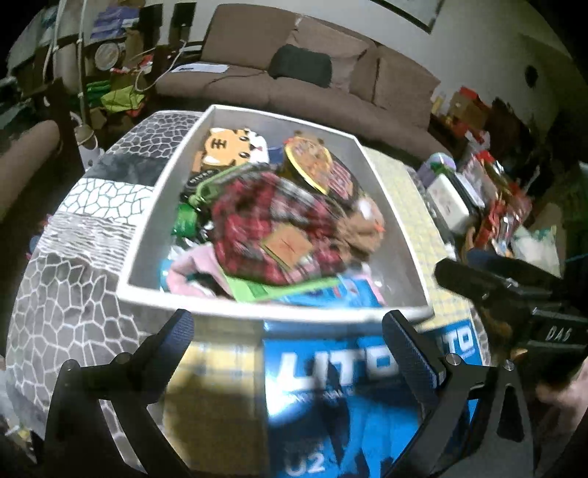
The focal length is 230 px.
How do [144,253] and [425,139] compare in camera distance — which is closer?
[144,253]

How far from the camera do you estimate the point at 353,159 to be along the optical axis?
0.44 m

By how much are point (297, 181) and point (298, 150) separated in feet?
0.23

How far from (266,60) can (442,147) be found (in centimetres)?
131.8

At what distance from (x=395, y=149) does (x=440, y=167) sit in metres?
0.62

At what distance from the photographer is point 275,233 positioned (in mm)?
218

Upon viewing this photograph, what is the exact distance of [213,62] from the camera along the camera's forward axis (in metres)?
1.12

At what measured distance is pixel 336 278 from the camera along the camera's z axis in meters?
0.25

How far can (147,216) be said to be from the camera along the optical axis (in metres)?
0.18

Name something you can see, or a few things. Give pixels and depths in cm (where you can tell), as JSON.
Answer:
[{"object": "blue printed carton", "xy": [331, 368], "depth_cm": 19.4}, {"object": "UFO noodle cup", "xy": [312, 166], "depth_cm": 33.6}, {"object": "orange tiger toy", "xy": [224, 147], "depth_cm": 35.6}, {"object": "grey patterned cloth", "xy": [74, 294]}, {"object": "brown sofa", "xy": [245, 92], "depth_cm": 88.8}, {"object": "white box", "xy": [143, 228], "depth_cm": 17.5}]

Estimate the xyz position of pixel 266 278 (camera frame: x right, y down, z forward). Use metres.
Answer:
(-0.020, 0.029, 0.196)

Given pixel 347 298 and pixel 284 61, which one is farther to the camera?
pixel 284 61

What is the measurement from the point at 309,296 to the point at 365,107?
1339 millimetres

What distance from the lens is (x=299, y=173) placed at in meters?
0.30

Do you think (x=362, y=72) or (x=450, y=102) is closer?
(x=362, y=72)

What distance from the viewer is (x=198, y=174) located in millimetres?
313

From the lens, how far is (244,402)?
0.650 feet

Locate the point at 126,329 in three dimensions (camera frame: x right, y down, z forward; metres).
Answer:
(-0.192, 0.101, 0.206)
